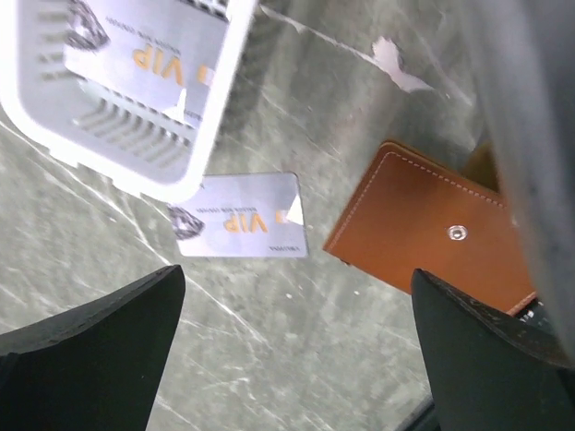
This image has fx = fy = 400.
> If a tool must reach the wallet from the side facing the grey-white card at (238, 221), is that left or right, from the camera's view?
left
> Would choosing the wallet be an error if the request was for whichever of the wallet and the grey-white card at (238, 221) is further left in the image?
yes
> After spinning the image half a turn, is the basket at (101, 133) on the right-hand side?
yes
